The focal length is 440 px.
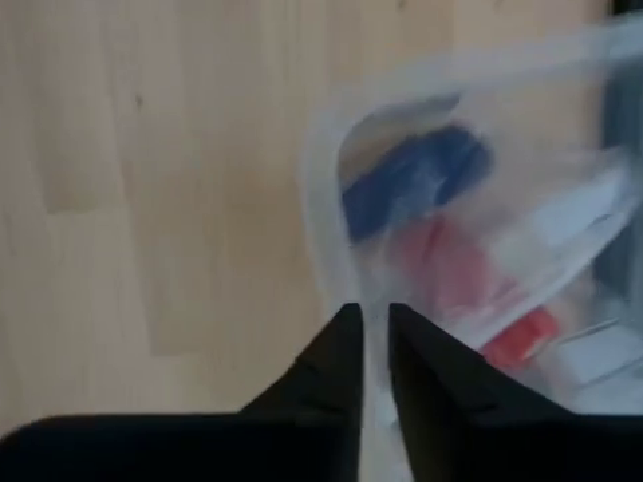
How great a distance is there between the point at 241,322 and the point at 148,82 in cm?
16.0

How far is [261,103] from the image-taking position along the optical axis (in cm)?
27.3

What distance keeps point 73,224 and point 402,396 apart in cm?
24.3

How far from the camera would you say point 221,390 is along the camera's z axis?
0.300 metres

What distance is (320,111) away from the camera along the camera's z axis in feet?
0.925

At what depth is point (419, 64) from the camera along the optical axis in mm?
290

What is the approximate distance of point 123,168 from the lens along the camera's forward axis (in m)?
0.263

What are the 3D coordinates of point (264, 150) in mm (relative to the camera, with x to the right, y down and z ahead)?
(-36, -57, 279)

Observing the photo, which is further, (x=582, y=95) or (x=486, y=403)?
(x=582, y=95)

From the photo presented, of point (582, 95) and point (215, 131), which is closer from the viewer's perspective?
point (215, 131)

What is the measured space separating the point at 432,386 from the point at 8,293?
0.914 feet

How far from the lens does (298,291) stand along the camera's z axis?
0.300 m

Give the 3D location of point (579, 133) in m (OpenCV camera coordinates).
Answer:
(0.198, -0.083, 0.326)

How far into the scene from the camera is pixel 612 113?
32.9 cm

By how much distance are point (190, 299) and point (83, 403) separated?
95mm

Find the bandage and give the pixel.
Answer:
[418,174]

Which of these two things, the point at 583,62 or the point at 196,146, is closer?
the point at 196,146

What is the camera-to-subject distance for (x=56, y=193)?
0.257 metres
